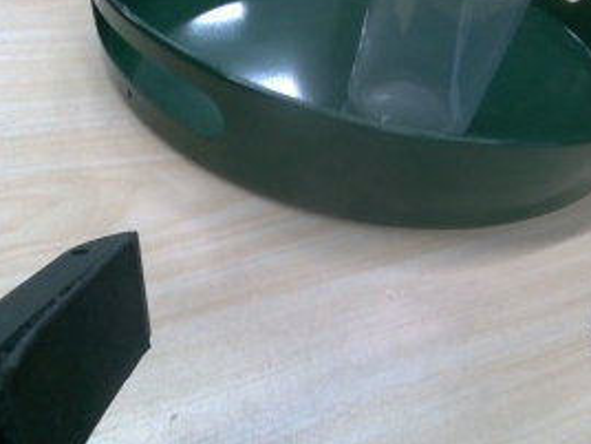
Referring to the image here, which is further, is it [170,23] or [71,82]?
[170,23]

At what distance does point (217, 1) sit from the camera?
29.6 centimetres

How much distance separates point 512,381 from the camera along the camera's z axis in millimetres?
152

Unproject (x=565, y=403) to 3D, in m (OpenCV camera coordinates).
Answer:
(0.087, 0.058, 0.148)

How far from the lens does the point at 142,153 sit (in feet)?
0.67

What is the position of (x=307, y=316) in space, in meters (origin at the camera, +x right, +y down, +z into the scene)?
(0.004, 0.032, 0.161)

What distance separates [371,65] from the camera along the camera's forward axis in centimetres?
20.5

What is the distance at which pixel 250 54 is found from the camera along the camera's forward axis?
0.26 meters

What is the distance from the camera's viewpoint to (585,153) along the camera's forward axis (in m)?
0.17

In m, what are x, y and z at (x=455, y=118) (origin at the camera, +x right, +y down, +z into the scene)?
(0.070, -0.045, 0.205)

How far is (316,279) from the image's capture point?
0.560ft

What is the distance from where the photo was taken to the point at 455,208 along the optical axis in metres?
0.18

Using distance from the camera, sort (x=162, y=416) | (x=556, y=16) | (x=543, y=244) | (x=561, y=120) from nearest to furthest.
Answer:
(x=162, y=416), (x=543, y=244), (x=561, y=120), (x=556, y=16)

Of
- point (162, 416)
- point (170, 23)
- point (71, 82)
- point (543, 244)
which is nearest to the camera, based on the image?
point (162, 416)

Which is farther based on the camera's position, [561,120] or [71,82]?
[561,120]

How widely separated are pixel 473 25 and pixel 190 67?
4.06 inches

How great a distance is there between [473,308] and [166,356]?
105 millimetres

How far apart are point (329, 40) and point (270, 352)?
197 mm

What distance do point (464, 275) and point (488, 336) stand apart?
1.02 inches

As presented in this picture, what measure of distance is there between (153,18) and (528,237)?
0.23 m

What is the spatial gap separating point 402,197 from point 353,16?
178 mm

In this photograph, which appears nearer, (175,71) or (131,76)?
(175,71)

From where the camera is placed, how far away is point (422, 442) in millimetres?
137
